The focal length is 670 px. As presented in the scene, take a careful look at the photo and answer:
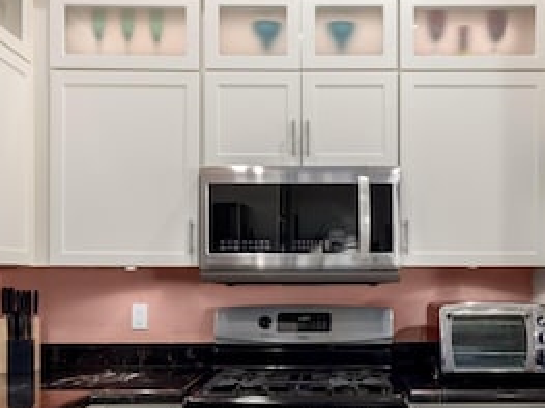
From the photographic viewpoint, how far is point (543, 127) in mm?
2672

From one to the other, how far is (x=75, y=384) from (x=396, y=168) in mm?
1493

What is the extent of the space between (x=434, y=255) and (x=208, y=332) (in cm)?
109

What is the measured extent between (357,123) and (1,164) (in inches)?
53.3

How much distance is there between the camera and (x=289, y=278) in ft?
9.03

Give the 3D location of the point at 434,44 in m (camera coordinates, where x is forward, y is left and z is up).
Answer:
(2.80, -0.67, 0.65)

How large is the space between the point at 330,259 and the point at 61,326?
1.33 metres

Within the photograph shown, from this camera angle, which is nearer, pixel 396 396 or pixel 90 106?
pixel 396 396

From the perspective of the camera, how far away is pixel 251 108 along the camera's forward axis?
279 cm

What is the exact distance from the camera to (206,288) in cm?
307

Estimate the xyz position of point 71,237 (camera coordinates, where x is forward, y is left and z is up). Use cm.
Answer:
(279, 81, -14)

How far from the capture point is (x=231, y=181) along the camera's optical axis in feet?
8.69

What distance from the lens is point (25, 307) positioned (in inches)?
112

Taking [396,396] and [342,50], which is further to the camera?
[342,50]

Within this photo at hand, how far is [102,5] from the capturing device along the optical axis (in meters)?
2.89

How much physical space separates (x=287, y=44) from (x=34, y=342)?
5.30 ft

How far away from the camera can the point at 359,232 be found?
258 centimetres

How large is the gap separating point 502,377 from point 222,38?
1.78m

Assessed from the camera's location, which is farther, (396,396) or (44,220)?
(44,220)

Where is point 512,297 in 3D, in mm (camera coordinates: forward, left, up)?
(2952, -1109, -428)

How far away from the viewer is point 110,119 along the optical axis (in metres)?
2.83
